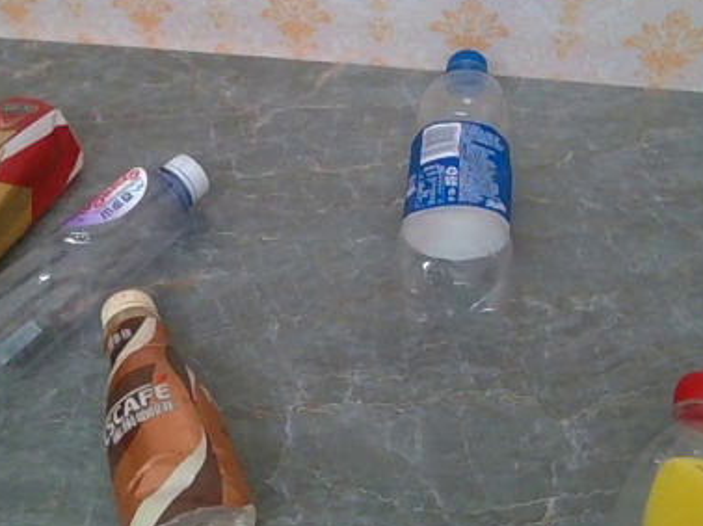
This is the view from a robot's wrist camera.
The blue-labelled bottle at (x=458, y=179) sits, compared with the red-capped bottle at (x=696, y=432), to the left in the photo.
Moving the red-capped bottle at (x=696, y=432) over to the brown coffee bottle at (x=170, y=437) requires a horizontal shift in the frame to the left.
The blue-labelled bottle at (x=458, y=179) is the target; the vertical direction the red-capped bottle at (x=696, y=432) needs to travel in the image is up.
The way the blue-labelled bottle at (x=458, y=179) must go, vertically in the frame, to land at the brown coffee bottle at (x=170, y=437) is down.
